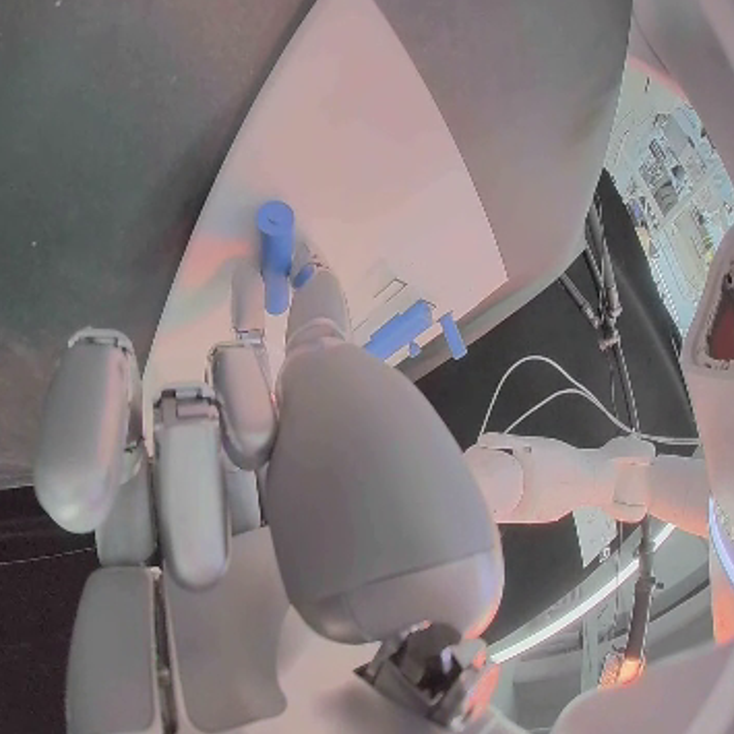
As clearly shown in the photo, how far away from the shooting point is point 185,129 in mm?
56

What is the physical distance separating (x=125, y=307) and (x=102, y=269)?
24mm

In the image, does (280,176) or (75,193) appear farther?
(280,176)

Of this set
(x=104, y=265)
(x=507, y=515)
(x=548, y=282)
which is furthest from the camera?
(x=548, y=282)

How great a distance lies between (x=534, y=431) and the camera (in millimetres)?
748

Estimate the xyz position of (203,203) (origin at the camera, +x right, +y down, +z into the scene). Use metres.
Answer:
(-0.057, -0.048, 0.081)

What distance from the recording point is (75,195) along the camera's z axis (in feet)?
0.148

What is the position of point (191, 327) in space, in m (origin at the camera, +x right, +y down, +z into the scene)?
(-0.090, -0.016, 0.123)

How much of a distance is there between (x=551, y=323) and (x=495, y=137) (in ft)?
2.384

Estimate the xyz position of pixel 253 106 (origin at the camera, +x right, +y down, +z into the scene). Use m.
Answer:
(-0.030, -0.062, 0.063)

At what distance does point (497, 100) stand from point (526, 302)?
2.350 feet

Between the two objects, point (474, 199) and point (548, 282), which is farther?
point (548, 282)

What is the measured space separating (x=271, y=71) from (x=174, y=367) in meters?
0.143

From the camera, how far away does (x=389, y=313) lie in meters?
0.204

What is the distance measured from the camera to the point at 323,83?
66 mm

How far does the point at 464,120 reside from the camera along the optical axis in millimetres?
105

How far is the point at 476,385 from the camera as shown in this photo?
81.6 centimetres

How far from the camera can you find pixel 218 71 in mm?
49

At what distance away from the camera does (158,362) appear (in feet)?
0.429

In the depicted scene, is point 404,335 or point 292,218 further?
point 404,335

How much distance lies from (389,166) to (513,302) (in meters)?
0.578

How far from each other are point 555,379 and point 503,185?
703 mm

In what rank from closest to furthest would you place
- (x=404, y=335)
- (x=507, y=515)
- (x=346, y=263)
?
(x=346, y=263) → (x=404, y=335) → (x=507, y=515)
